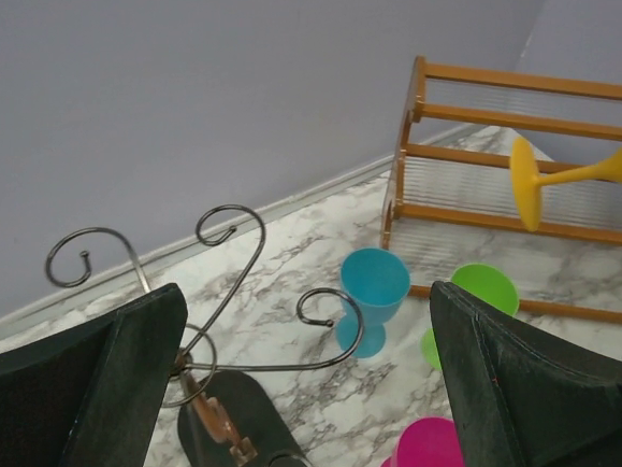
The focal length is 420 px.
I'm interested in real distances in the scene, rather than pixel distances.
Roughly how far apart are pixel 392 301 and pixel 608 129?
0.32 meters

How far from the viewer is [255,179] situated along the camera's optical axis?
0.73 meters

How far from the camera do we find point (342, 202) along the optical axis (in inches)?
31.03

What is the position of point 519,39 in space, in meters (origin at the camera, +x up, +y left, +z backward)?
(0.397, -0.427, -0.844)

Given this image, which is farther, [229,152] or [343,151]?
[343,151]

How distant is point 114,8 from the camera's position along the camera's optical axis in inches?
17.59

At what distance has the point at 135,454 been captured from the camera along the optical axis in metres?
0.11

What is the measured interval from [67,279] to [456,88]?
643 mm

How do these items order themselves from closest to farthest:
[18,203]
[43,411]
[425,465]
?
[43,411]
[425,465]
[18,203]

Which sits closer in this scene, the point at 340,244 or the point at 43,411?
the point at 43,411

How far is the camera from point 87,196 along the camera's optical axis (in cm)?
58.7

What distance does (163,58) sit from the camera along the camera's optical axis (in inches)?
20.05

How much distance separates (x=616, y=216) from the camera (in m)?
0.70

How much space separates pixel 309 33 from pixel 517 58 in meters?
0.55

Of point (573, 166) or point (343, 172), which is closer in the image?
point (573, 166)

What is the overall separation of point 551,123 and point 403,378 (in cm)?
38.1

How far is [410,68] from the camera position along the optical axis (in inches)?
29.06

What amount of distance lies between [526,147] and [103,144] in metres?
0.49

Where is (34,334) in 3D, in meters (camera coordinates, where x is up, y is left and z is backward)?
(-0.149, 0.409, -0.632)

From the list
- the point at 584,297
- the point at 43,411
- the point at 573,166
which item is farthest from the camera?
the point at 584,297

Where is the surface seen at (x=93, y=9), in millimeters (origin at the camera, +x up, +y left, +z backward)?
(228, 221, -437)

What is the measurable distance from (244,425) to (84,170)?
38.9 cm

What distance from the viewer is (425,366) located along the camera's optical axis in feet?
1.96
